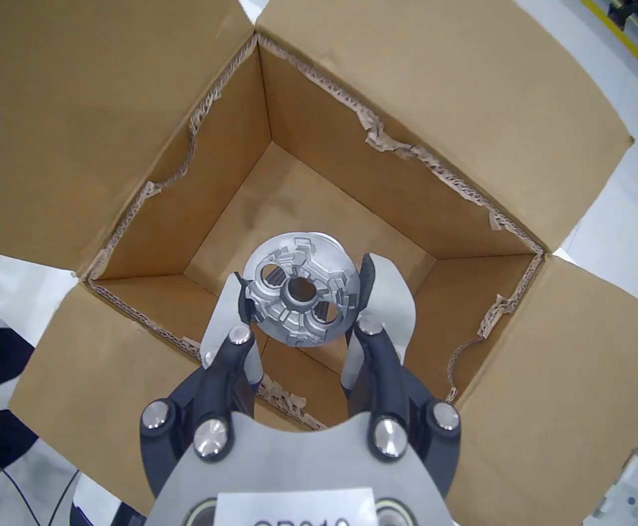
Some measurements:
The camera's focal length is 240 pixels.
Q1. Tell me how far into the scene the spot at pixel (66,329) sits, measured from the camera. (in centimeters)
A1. Around 16.1 centimeters.

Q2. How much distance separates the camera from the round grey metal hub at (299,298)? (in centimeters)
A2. Around 11.5 centimeters.

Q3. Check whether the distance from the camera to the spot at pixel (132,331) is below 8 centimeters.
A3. Nope.

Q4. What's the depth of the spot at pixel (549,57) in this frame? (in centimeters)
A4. Around 15.8 centimeters.

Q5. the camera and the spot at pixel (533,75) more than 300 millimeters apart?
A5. Nope.

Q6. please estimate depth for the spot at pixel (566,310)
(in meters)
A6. Around 0.179 meters.

